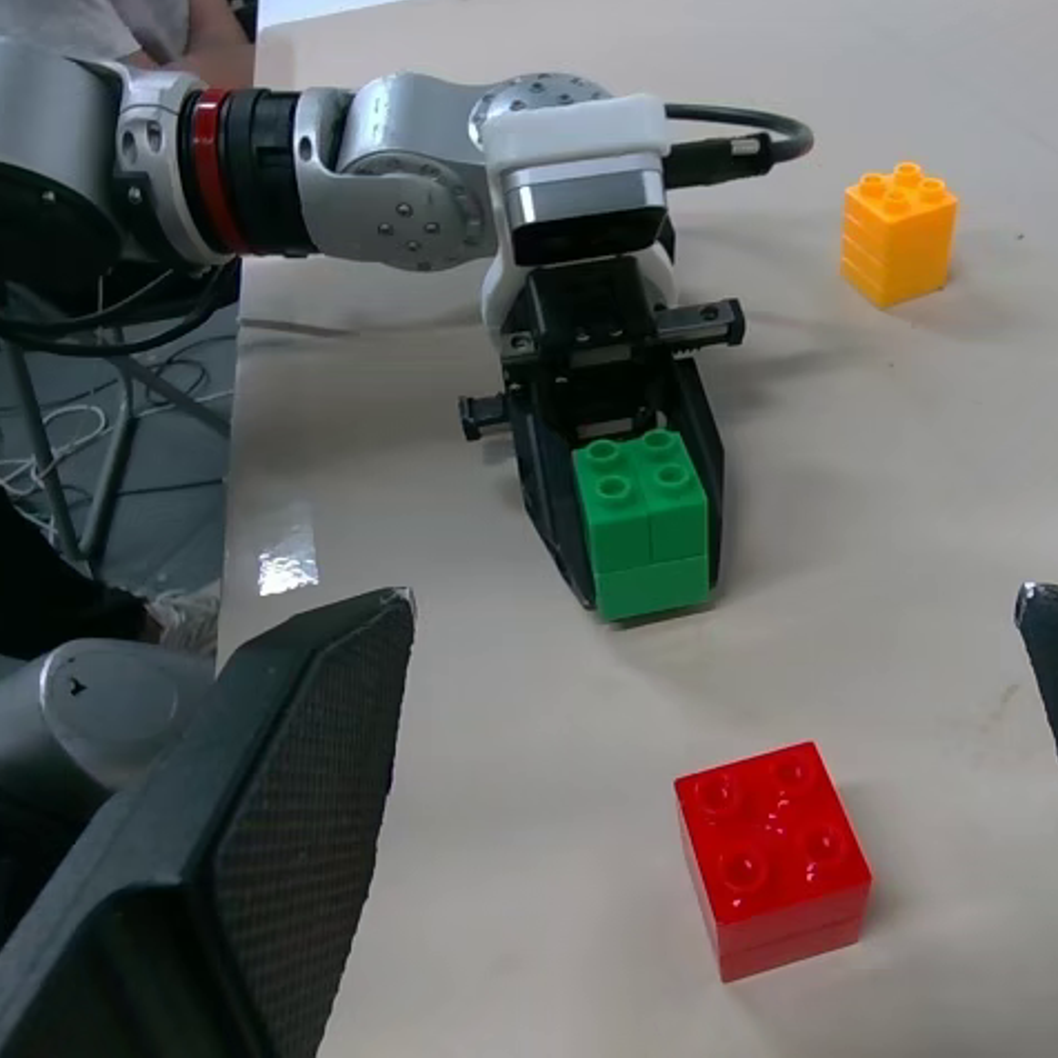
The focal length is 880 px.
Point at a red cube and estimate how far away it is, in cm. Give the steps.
Pixel: (781, 874)
Edge pixels: (746, 760), (805, 956)
Apparent size = √((805 - 746)² + (956 - 760)²) = 205 px
True size ≈ 4.2 cm
Depth = focal length · true size / apparent size = 880 · 4.2 / 205 = 18.0 cm
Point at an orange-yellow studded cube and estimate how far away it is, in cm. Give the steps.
Pixel: (899, 218)
Edge pixels: (895, 304), (902, 166)
Apparent size = √((902 - 895)² + (304 - 166)²) = 138 px
True size ≈ 4.9 cm
Depth = focal length · true size / apparent size = 880 · 4.9 / 138 = 31.2 cm
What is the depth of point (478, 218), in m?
0.289
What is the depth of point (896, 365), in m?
0.313
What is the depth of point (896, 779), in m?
0.211
